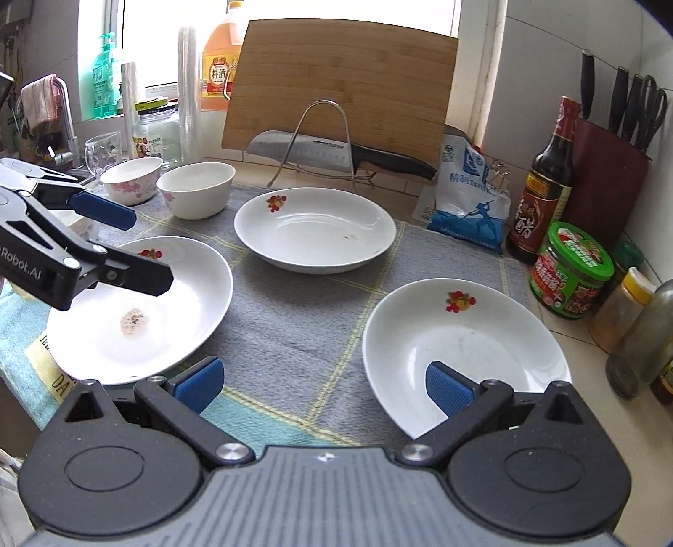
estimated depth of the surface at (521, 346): 24.2 cm.
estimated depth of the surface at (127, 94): 48.8 cm.
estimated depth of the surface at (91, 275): 11.0 cm.
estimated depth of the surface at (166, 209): 41.6 cm.
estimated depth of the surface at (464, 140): 38.7 cm.
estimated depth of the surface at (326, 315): 28.1 cm.
